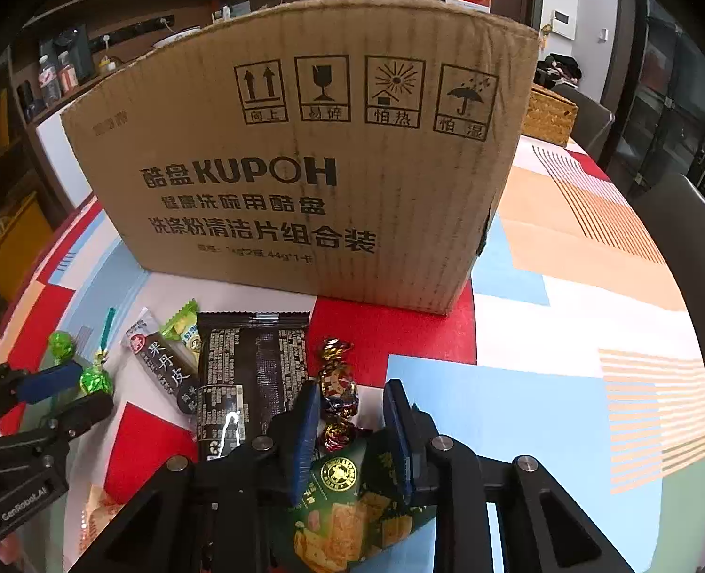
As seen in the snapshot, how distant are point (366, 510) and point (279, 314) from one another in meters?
0.107

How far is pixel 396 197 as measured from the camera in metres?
0.104

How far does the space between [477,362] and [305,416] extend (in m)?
0.103

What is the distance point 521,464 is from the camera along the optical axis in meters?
0.060

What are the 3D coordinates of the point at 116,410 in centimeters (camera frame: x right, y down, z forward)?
(-15.0, 7.4, 12.5)

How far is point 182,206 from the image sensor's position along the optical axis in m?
0.127

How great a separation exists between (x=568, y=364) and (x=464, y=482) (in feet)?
0.453

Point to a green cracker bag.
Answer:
(347, 513)

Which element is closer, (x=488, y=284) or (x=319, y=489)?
(x=319, y=489)

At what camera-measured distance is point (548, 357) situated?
0.145 meters

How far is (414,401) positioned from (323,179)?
11.0 cm

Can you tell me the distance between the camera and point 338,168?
0.324 feet

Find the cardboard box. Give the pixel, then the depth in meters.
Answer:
[310, 175], 0.103 meters

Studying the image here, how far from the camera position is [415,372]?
0.144m

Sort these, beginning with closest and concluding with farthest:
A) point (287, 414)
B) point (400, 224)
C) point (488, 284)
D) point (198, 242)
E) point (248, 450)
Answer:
point (248, 450) < point (287, 414) < point (400, 224) < point (198, 242) < point (488, 284)

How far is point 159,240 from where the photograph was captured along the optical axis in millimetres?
155

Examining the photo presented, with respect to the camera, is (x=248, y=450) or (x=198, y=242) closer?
(x=248, y=450)

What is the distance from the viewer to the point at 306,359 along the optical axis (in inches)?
5.89

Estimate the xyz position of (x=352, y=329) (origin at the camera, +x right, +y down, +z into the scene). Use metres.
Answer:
(0.000, 0.024, 0.161)

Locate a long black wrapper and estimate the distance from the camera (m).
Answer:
(253, 372), 0.124 m
